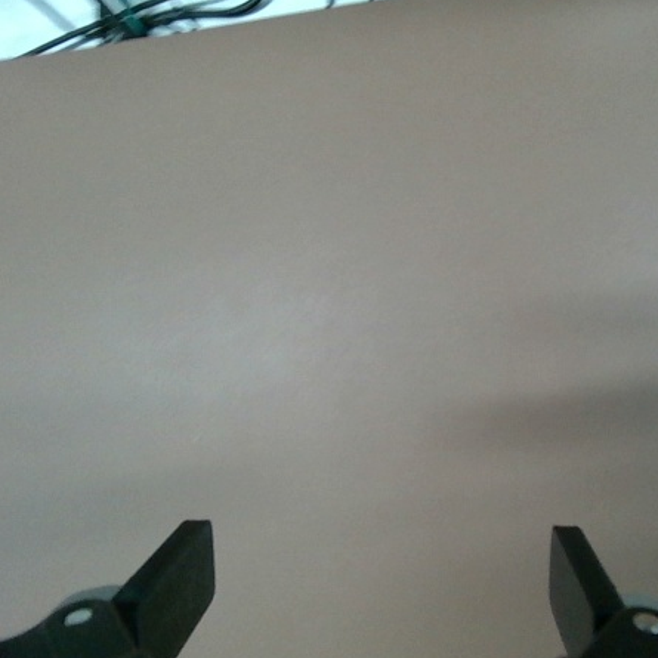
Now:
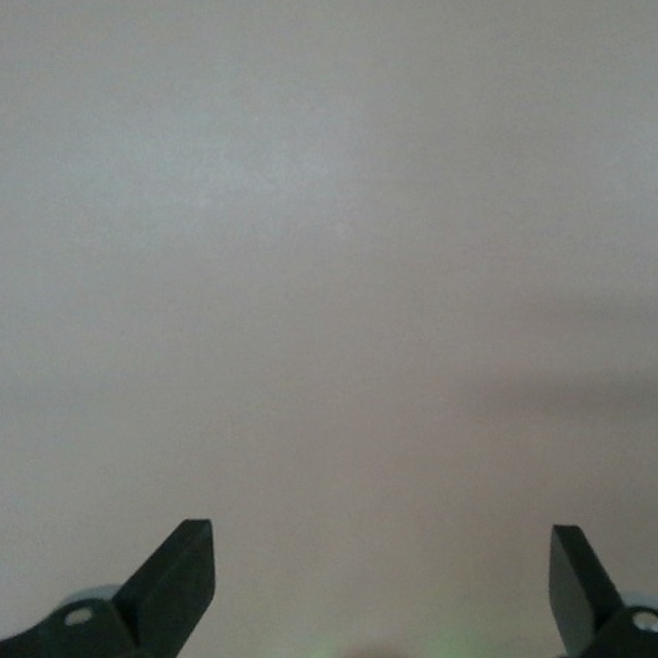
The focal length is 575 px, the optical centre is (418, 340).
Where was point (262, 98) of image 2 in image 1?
[207, 411]
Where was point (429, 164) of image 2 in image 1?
[433, 464]
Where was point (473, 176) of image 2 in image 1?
[495, 470]
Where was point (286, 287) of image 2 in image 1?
[266, 648]
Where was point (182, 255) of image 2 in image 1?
hidden
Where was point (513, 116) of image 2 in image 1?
[535, 386]
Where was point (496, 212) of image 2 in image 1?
[533, 512]
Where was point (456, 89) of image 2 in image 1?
[453, 364]
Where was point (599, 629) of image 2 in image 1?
on the gripper
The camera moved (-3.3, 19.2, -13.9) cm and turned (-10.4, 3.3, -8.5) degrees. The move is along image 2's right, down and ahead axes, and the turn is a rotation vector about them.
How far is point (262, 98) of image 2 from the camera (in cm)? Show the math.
Same point in image 1: (207, 411)
Lens distortion: small
Without the rotation = (207, 411) rotated by (10.4, -3.3, 8.5) degrees = (168, 272)
Parallax in y = 272 - 98 = 174 px
Pixels from centre = 272 - 340 = -68 px
Depth = (focal length · move down - pixels from centre · move ahead) / parallax = (575 · 19.2 - (-68) · (-13.9)) / 174 = (11040 - 945.2) / 174 = 10094.8 / 174 = 58.0 cm
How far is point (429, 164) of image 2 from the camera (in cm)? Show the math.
Same point in image 1: (433, 464)
Lens distortion: small
Without the rotation = (433, 464) rotated by (10.4, -3.3, 8.5) degrees = (389, 357)
Parallax in y = 357 - 164 = 193 px
Pixels from centre = 357 - 340 = 17 px
Depth = (focal length · move down - pixels from centre · move ahead) / parallax = (575 · 19.2 - 17 · (-13.9)) / 193 = (11040 - (-236.3)) / 193 = 11276.3 / 193 = 58.4 cm
